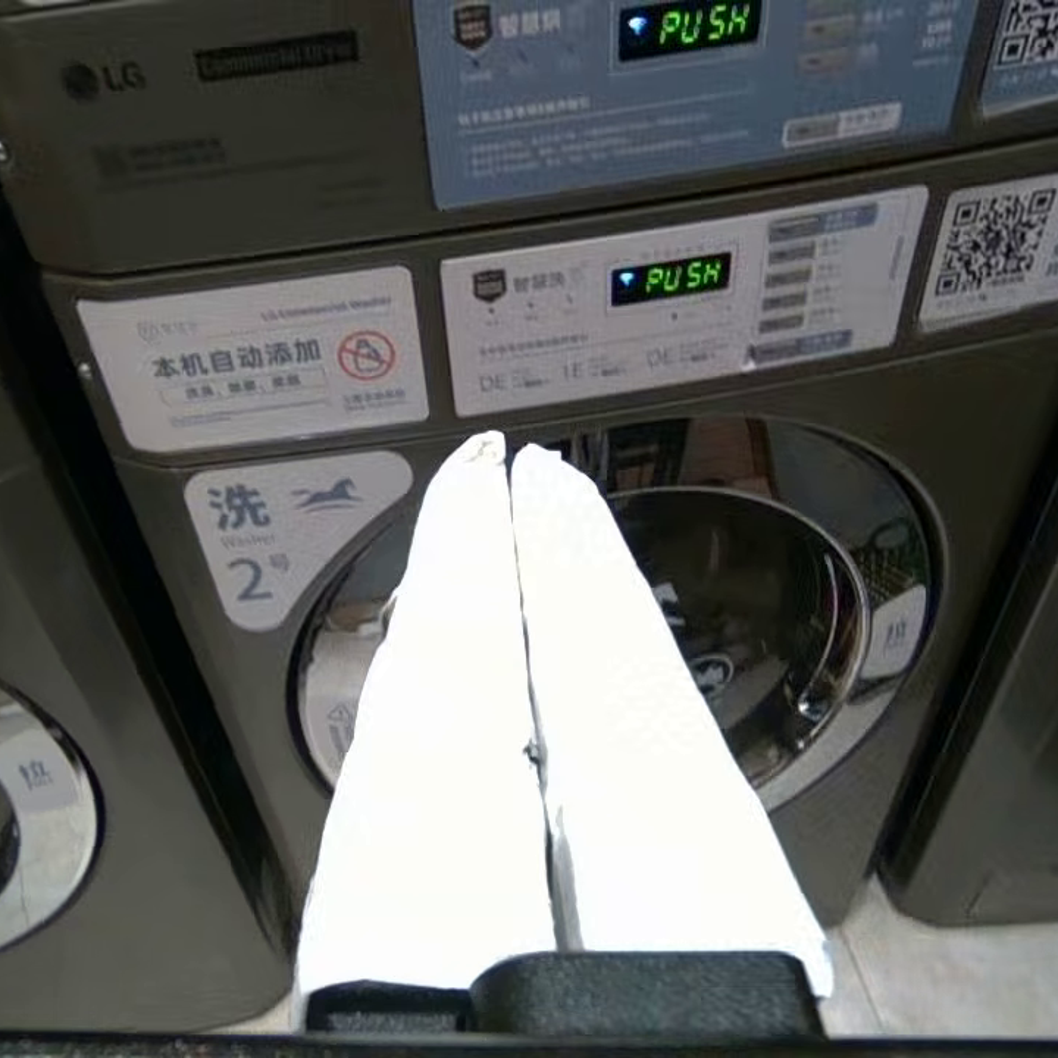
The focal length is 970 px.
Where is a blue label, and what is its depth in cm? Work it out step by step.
Pixel: (591, 93)
Opposite edges: (423, 104), (954, 104)
Span in the image = 954 - 423 = 531 px
Real span ≈ 28.2 cm
Depth = focal length · real span / span in the image = 970 · 28.2 / 531 = 51.5 cm
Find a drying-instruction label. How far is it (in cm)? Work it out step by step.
Pixel: (265, 362)
Opposite edges: (103, 379), (419, 344)
Span in the image = √((419 - 103)² + (379 - 344)²) = 318 px
Real span ≈ 18.8 cm
Depth = focal length · real span / span in the image = 970 · 18.8 / 318 = 57.3 cm
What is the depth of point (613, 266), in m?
0.54
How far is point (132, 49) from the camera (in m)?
0.44
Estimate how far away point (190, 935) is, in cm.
102.9
